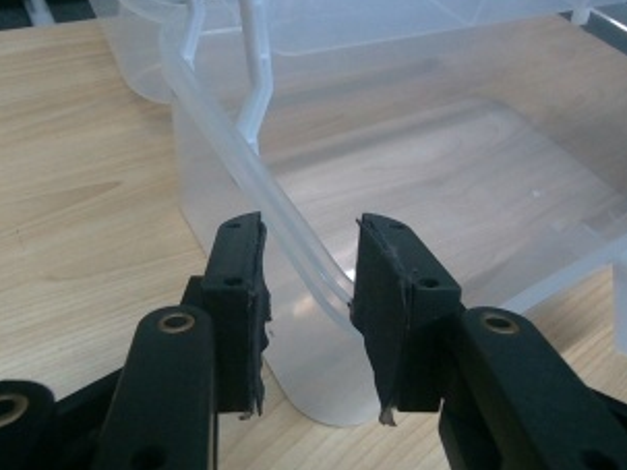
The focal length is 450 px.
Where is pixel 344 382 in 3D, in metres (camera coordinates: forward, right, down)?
(0.215, 0.014, 0.070)

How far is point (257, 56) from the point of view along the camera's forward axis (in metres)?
0.154

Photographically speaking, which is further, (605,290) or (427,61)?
(427,61)

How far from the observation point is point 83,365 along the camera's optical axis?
19.1 centimetres

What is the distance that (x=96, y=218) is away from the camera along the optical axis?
24.1cm

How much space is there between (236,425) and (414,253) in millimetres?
140

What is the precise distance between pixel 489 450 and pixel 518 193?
0.298 meters

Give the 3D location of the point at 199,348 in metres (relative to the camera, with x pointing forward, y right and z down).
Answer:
(0.064, -0.017, 0.017)

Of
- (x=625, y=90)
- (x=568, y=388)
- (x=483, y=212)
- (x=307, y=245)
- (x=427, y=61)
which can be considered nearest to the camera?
(x=568, y=388)

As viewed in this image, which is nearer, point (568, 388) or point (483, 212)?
point (568, 388)

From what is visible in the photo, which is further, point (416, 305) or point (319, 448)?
point (319, 448)

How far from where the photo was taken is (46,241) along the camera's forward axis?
225 mm

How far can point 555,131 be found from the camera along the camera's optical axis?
39.8 cm

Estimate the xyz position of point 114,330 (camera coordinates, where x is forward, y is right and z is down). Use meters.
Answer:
(0.204, -0.095, 0.045)

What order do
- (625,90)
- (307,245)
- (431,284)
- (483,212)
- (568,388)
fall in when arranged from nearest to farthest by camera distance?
(568,388) → (431,284) → (307,245) → (483,212) → (625,90)

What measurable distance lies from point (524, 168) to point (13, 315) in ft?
1.145

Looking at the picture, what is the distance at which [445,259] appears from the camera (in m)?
0.279

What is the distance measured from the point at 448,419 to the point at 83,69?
0.349m

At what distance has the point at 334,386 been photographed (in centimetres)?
21.2

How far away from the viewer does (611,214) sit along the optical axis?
34.1 centimetres

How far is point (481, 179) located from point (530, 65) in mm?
209

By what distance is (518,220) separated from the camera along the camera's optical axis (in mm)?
315
